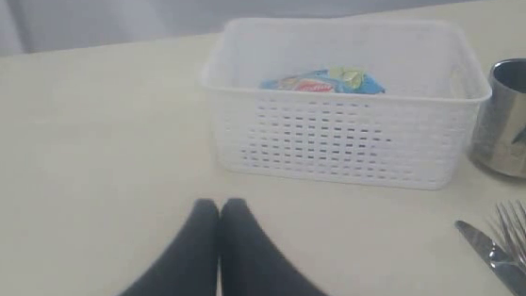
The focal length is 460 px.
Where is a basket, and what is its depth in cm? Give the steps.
Location: (399, 138)
Edges: (210, 100), (478, 106)
Size in pixels = sqrt((478 - 210)^2 + (106 - 100)^2) = 268 px
Real size: about 19.0 cm
Depth = focal length * real size / size in pixels = 460 * 19.0 / 268 = 32.6 cm
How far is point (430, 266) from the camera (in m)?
0.320
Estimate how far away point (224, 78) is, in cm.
43.5
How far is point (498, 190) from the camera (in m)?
0.374
